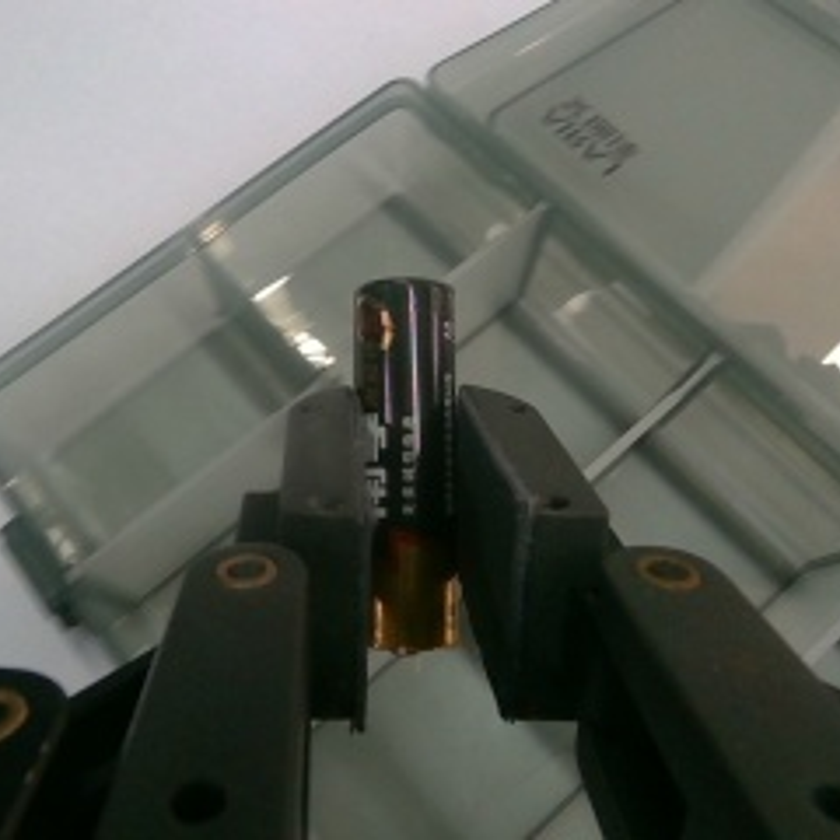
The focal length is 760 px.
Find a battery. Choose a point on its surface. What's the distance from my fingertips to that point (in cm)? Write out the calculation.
Where the fingertips would meet: at (394, 463), depth ≈ 11.2 cm
Battery: at (404, 306), depth ≈ 9.8 cm
Forward = object depth − fingertip depth = 9.8 − 11.2 = -1.4 cm
Right of the fingertips ≈ 0.0 cm
Down from the fingertips ≈ -2.1 cm
Total distance = √(forward² + right² + down²) = √((-1.4)² + 0.0² + (-2.1)²) = 2.5 cm
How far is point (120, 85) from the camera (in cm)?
23.9
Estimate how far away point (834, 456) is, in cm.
14.8
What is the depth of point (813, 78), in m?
0.222
